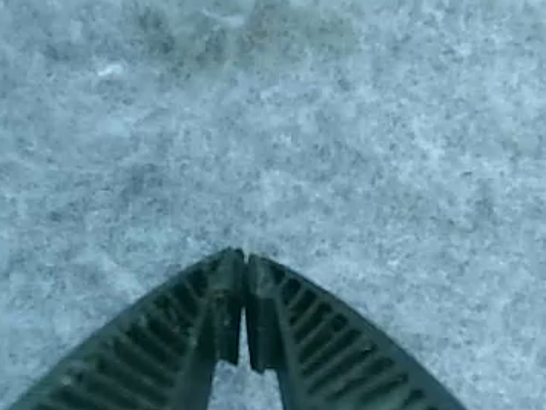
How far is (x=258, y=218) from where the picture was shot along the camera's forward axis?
138 millimetres

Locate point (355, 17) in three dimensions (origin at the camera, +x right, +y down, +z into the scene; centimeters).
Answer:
(1.7, -3.9, 14.0)

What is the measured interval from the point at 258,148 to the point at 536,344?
0.067m

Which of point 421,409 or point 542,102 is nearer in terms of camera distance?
point 421,409

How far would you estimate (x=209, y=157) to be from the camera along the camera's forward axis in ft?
0.456

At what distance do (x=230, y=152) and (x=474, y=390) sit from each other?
2.61 inches

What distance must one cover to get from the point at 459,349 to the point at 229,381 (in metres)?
0.045

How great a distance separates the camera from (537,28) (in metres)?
0.140

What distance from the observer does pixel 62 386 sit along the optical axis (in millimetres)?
92

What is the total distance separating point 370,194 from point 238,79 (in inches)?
1.40

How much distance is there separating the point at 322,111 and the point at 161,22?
38mm

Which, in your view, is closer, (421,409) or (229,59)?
(421,409)

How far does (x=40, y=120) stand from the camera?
14.0 cm

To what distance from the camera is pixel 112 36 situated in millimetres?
141

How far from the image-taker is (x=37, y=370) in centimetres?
13.8

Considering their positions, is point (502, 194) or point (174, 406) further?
point (502, 194)

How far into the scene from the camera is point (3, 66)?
141 mm

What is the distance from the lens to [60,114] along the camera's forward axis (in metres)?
0.140

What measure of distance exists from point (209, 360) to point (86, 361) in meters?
0.019

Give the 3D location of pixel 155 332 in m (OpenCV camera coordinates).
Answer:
(-0.018, 0.019, 0.107)

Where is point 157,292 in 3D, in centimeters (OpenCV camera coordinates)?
(-1.9, 1.4, 11.4)
